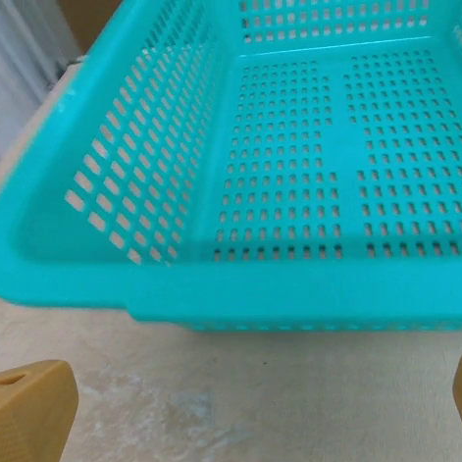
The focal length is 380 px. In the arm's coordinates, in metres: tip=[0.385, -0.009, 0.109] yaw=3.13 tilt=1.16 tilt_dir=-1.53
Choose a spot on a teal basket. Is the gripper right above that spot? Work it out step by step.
Teal basket: at (247, 164)
Where the gripper would land: (288, 451)
Offset right in the image ≈ -0.020 m
Offset up in the image ≈ 0.181 m
Image right, in the arm's axes = (cos(yaw), sin(yaw)) = (cos(3.13), sin(3.13)) = (-1.000, 0.012)
Image up, in the arm's axes = (-sin(yaw), cos(yaw)) = (-0.012, -1.000)
Move = offset right · image right + offset up · image up = -0.020 · (-1.000, 0.012) + 0.181 · (-0.012, -1.000) = (0.018, -0.181) m
Goal = tip + move = (0.385, -0.009) + (0.018, -0.181) = (0.403, -0.190) m
Length of the move = √(0.018² + (-0.181)²) = 0.182 m
Lined up (within 0.02 m)? 0.182 ≥ 0.02, so no
